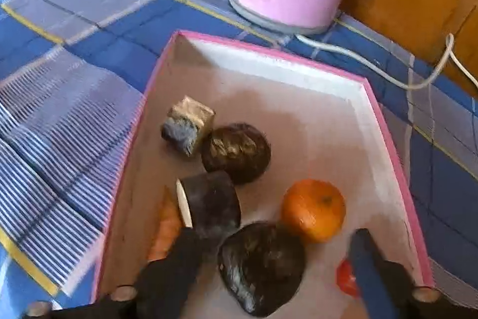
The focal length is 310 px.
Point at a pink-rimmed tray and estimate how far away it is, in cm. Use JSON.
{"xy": [396, 164], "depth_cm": 22.6}
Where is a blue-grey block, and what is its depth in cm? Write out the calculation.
Location: (188, 124)
Opposite edges: (172, 145), (202, 103)
Apparent span = sqrt((202 - 172)**2 + (145 - 103)**2) = 52 px
Actual span ~ 3.3 cm
Distance from the camera = focal length * actual span / apparent span = 310 * 3.3 / 52 = 19.7 cm
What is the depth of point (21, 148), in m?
0.157
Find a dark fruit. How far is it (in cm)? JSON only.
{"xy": [262, 268], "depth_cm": 13.6}
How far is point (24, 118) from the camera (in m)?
0.172
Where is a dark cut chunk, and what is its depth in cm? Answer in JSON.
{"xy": [209, 211], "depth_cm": 15.0}
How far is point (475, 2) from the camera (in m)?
0.381
